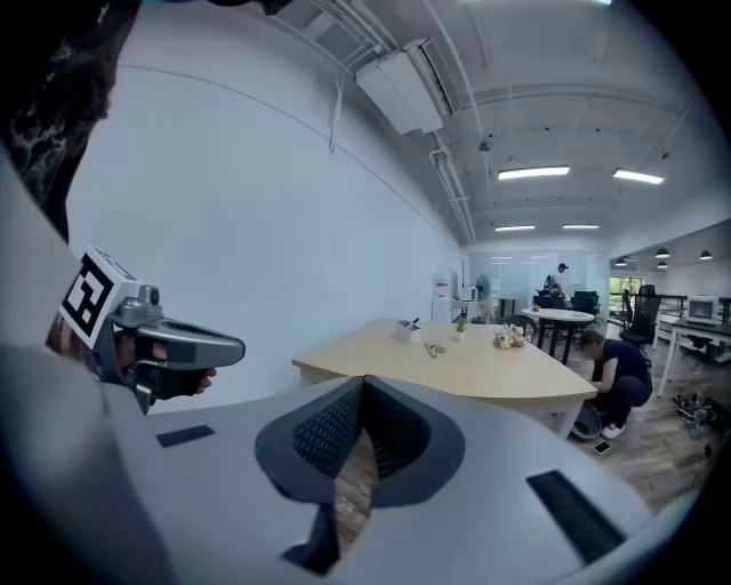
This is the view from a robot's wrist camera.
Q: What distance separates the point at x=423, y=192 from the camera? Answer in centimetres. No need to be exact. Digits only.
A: 276
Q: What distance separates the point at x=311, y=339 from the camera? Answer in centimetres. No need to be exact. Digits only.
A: 102
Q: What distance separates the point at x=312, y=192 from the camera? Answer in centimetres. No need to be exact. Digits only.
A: 101
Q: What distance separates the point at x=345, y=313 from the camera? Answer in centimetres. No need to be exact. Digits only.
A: 126
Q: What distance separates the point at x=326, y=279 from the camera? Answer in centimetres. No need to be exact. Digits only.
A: 112
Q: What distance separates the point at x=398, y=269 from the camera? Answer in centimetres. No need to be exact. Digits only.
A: 192
